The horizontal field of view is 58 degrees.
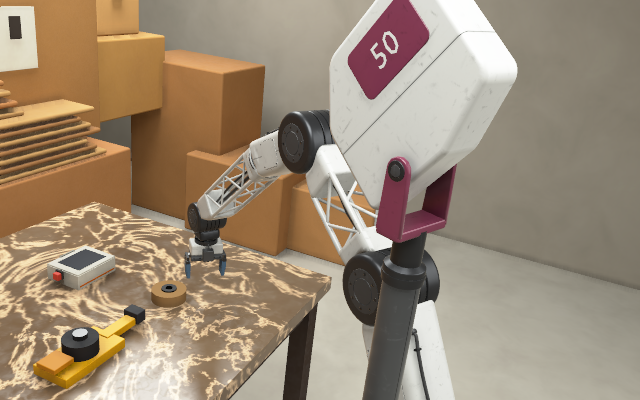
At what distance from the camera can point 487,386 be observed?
274.7cm

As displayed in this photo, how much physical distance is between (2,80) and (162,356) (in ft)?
5.752

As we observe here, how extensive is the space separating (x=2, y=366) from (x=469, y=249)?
10.933 feet

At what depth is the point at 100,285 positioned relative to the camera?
1.824 metres

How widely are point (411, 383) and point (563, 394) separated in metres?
2.109

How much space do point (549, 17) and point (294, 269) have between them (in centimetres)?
259.2

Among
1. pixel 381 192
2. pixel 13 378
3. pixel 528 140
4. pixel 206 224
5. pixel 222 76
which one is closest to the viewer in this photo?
pixel 381 192

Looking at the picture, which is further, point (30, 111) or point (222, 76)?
point (222, 76)

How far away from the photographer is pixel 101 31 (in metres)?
3.367

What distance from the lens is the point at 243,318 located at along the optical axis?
173.9 cm

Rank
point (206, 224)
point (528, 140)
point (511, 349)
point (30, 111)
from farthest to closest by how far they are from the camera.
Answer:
point (528, 140) → point (511, 349) → point (30, 111) → point (206, 224)

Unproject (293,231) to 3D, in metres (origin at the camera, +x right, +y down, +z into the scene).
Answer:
(-0.175, 0.209, 3.801)

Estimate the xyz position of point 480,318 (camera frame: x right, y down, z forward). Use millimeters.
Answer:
(926, 684, 3313)

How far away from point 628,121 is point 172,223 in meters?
3.079

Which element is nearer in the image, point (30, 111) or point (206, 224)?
point (206, 224)

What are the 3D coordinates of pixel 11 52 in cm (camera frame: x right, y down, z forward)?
(-139.3, -66.6, 259.3)

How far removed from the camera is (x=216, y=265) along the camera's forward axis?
2.025m

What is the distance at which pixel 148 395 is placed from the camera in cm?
139.3

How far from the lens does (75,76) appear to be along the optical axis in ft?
9.739

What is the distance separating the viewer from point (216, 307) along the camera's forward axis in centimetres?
177.9

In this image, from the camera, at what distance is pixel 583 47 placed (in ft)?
11.751

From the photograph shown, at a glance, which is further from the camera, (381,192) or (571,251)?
(571,251)

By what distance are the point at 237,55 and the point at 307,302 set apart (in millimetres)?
3190
